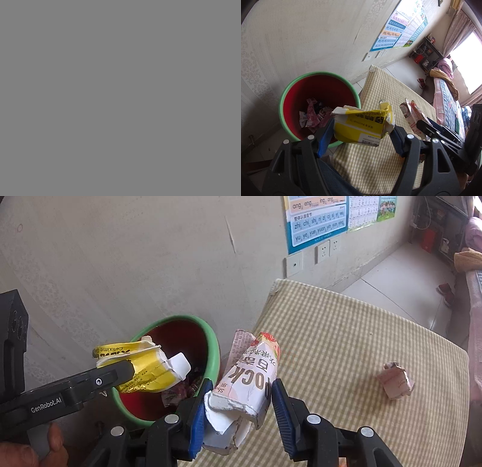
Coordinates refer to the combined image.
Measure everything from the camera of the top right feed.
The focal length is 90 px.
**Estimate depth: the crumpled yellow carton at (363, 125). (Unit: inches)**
3.7 in.

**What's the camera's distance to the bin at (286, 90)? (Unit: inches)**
8.1 in.

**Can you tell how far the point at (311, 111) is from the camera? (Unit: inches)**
14.3 in.

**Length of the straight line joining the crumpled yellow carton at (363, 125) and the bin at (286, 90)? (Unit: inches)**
9.9 in.

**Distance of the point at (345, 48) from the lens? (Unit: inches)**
16.6 in.

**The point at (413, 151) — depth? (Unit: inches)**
2.1 in.

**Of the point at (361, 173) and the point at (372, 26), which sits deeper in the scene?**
The point at (372, 26).

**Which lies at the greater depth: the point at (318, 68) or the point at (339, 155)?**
The point at (318, 68).

